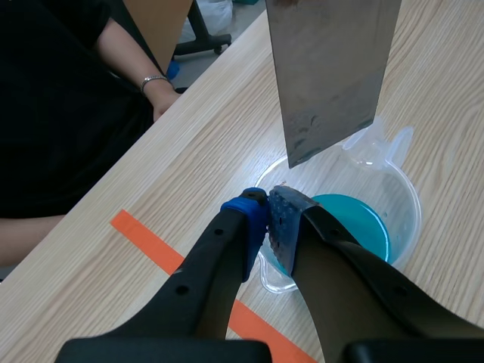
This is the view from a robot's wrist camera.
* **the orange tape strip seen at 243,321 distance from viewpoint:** 9.1in
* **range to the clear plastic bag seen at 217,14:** 66.1in
